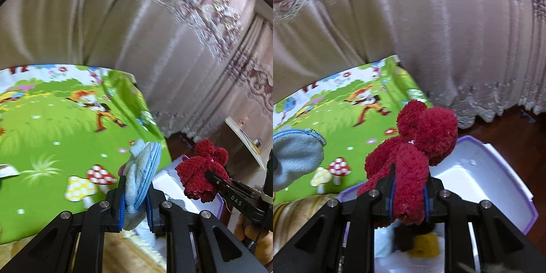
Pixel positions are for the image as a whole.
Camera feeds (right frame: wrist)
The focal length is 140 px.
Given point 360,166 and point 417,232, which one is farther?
point 360,166

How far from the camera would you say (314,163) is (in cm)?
16.0

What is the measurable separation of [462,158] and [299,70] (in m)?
0.816

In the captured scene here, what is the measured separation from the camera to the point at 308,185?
244 millimetres

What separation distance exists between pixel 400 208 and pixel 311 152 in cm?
14.7

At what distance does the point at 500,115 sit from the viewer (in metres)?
1.047

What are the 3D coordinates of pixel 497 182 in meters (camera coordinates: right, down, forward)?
(0.190, 0.102, 0.243)

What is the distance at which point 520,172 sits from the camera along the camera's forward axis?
0.766 m

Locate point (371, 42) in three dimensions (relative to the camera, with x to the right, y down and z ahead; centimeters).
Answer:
(-18.7, -45.6, 53.4)

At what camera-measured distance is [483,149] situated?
0.867ft

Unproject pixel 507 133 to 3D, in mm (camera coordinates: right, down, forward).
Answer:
(905, -15, 1034)

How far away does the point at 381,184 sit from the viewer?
88 mm

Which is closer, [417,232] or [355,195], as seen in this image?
[417,232]

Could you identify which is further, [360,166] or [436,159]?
[360,166]

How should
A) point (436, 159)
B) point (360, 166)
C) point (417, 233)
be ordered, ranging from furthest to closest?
1. point (360, 166)
2. point (417, 233)
3. point (436, 159)

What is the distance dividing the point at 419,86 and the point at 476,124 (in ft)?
2.303

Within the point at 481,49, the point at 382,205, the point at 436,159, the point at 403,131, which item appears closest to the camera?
the point at 382,205

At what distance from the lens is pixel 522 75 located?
871 millimetres

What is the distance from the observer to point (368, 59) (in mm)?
629

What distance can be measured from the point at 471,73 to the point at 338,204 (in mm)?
841

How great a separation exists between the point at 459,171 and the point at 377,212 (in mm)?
326

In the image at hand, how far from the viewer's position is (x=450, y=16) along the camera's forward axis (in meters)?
0.445

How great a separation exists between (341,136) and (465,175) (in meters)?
0.352
